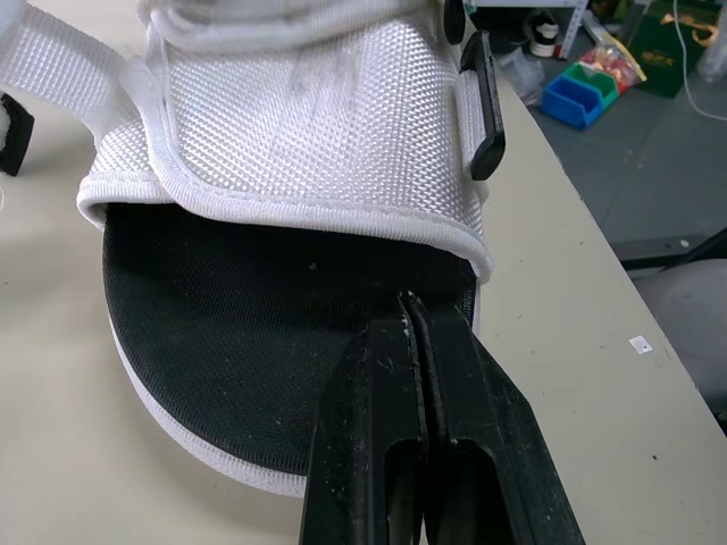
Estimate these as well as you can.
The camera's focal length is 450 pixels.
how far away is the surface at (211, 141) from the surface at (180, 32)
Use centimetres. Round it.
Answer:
~4 cm
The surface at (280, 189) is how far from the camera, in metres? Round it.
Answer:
~0.09 m
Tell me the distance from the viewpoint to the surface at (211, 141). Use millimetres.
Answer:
~102 mm
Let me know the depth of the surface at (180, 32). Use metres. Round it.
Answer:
~0.11 m
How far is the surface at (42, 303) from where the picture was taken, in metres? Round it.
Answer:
~0.13 m
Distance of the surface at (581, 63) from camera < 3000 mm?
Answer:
Yes
